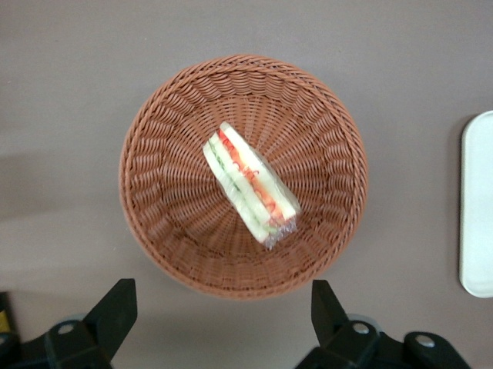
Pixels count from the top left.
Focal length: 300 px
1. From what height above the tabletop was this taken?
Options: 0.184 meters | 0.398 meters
0.398 meters
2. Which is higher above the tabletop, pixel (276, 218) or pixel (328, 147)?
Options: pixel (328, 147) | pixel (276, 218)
pixel (276, 218)
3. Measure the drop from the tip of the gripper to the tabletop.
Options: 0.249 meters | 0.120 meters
0.249 meters
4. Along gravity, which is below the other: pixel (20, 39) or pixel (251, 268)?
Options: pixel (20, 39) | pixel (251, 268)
pixel (20, 39)
